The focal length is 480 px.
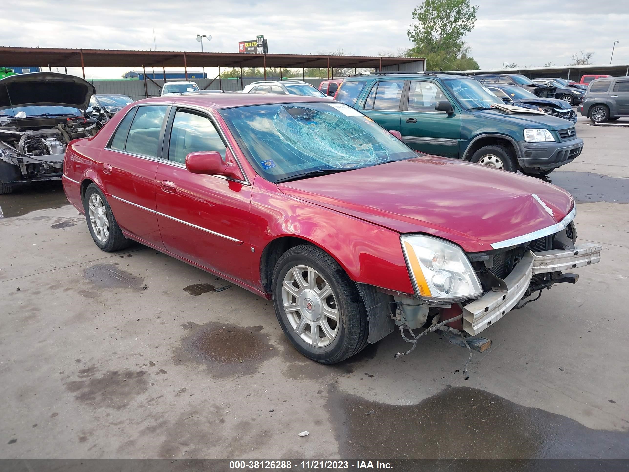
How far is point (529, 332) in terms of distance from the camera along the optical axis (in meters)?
3.48

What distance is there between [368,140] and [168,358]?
235cm

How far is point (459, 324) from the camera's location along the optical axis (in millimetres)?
2600

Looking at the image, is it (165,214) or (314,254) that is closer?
(314,254)

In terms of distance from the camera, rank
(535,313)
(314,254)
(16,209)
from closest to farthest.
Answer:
(314,254)
(535,313)
(16,209)

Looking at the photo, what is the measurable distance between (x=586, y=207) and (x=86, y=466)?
271 inches

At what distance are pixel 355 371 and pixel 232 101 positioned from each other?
7.54 ft

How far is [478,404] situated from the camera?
273 cm

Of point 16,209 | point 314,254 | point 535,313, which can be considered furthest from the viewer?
point 16,209

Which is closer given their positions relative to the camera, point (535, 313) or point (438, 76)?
point (535, 313)

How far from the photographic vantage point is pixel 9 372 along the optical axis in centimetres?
312

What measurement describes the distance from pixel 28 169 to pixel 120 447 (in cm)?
717

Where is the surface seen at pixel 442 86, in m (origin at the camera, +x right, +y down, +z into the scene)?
(2.12, -2.49, 7.98)

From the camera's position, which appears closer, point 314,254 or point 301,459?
point 301,459

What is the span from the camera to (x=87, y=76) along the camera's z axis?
37.9 meters

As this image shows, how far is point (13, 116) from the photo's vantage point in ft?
28.5

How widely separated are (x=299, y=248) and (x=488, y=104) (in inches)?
250

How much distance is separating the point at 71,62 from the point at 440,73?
809 inches

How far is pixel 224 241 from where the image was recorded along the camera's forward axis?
356cm

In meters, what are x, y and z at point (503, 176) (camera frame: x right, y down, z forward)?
(1.37, -0.43, 3.49)

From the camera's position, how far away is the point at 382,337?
2918 millimetres

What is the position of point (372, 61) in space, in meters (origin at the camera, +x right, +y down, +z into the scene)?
(3.63, -10.99, 30.31)

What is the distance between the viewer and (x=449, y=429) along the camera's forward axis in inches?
100
